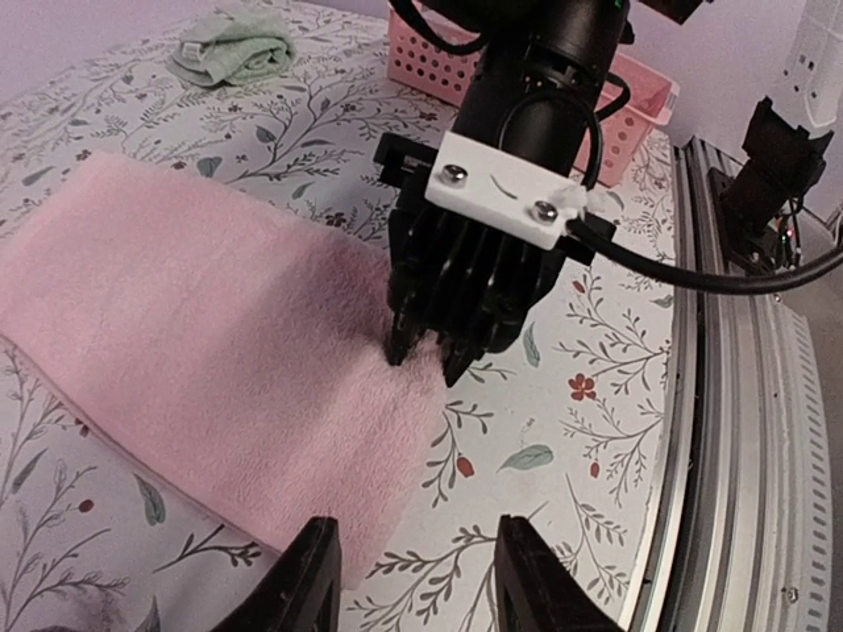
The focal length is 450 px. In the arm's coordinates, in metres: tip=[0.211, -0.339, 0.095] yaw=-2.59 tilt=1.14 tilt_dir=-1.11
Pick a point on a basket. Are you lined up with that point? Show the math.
Basket: pixel (426, 69)
Going straight down, the gripper lands at: (377, 573)
Gap right in the image ~ 0.019 m
Gap up in the image ~ 0.428 m
Image right, in the arm's axes = (cos(yaw), sin(yaw)) = (cos(-2.59), sin(-2.59)) = (-0.852, -0.524)
Image up, in the arm's axes = (-sin(yaw), cos(yaw)) = (0.524, -0.852)
Move = gap right * image right + gap up * image up = 0.019 * (-0.852, -0.524) + 0.428 * (0.524, -0.852) = (0.208, -0.375) m
Target = tip + move = (0.211, -0.339) + (0.208, -0.375) = (0.419, -0.714) m
Length of the move = sqrt(0.208**2 + (-0.375)**2) = 0.429 m
Lined up (within 0.02 m)? 0.429 >= 0.02, so no
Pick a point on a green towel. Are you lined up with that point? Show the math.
Green towel: pixel (241, 45)
Going straight down, the gripper lands at: (377, 573)
Gap right in the image ~ -0.165 m
Gap up in the image ~ 0.407 m
Image right, in the arm's axes = (cos(yaw), sin(yaw)) = (cos(-2.59), sin(-2.59)) = (-0.852, -0.524)
Image up, in the arm's axes = (-sin(yaw), cos(yaw)) = (0.524, -0.852)
Move = gap right * image right + gap up * image up = -0.165 * (-0.852, -0.524) + 0.407 * (0.524, -0.852) = (0.354, -0.260) m
Target = tip + move = (0.211, -0.339) + (0.354, -0.260) = (0.565, -0.599) m
Length of the move = sqrt(0.354**2 + (-0.260)**2) = 0.439 m
Lined up (within 0.02 m)? 0.439 >= 0.02, so no
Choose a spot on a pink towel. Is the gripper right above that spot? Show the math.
Pink towel: pixel (208, 325)
Going straight down, the gripper lands at: (377, 573)
Gap right in the image ~ -0.095 m
Gap up in the image ~ 0.114 m
Image right, in the arm's axes = (cos(yaw), sin(yaw)) = (cos(-2.59), sin(-2.59)) = (-0.852, -0.524)
Image up, in the arm's axes = (-sin(yaw), cos(yaw)) = (0.524, -0.852)
Move = gap right * image right + gap up * image up = -0.095 * (-0.852, -0.524) + 0.114 * (0.524, -0.852) = (0.141, -0.047) m
Target = tip + move = (0.211, -0.339) + (0.141, -0.047) = (0.352, -0.386) m
Length of the move = sqrt(0.141**2 + (-0.047)**2) = 0.149 m
Lined up (within 0.02 m)? 0.149 >= 0.02, so no
